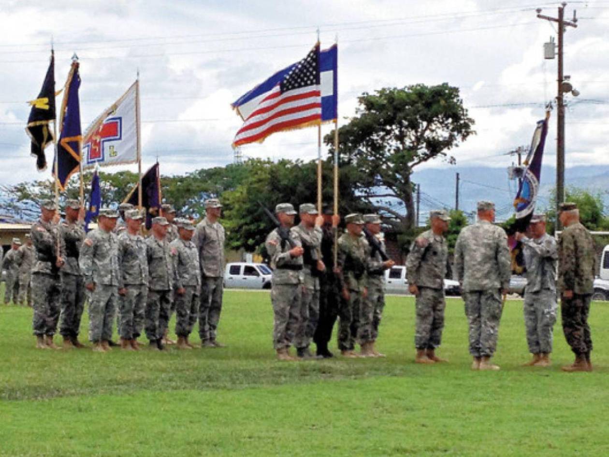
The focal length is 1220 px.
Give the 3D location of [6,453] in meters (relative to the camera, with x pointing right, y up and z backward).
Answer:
(-1.93, -1.46, -7.86)

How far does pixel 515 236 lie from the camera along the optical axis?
14688 mm

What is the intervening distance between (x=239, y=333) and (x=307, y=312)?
582 centimetres

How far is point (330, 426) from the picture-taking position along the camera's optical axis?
918 cm

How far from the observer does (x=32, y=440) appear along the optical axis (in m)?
8.37

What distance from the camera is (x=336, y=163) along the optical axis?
49.3 ft

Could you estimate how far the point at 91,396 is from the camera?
10695mm

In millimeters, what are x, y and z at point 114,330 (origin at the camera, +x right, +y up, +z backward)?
(-3143, -1682, -20141)

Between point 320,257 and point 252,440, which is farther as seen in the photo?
point 320,257

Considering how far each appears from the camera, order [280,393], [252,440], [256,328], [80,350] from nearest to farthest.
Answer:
[252,440]
[280,393]
[80,350]
[256,328]

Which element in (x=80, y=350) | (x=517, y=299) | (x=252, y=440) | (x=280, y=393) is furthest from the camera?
(x=517, y=299)

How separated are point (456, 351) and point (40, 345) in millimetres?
5661

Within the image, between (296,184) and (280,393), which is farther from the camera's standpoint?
(296,184)

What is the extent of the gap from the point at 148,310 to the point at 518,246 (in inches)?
200

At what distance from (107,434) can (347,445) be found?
1.73m

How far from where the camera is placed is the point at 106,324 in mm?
15906

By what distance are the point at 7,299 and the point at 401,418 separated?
81.6 feet

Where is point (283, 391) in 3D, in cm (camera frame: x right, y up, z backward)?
(-19, -151, -1122)

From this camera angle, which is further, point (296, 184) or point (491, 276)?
point (296, 184)

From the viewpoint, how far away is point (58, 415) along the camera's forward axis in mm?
9531

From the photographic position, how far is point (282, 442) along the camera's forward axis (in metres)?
8.46

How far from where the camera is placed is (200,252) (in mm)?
17250

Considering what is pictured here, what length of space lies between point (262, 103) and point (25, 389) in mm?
6081
